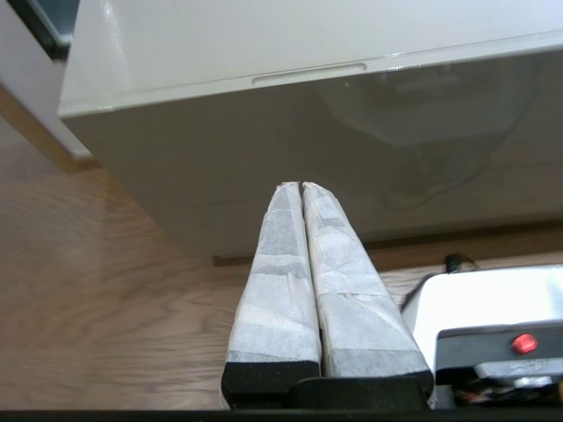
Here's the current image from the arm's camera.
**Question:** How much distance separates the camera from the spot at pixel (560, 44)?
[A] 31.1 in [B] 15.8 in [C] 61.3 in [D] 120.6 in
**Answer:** [B]

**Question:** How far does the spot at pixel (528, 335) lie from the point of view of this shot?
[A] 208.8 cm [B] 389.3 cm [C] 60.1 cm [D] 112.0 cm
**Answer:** [C]

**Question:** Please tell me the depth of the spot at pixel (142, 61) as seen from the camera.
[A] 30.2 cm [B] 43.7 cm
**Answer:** [B]

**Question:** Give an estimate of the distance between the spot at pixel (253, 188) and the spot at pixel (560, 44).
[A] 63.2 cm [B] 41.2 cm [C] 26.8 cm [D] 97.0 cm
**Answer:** [B]

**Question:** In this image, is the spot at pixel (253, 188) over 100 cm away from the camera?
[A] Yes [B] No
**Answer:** [B]

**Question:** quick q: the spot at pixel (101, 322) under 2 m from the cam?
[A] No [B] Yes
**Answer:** [B]

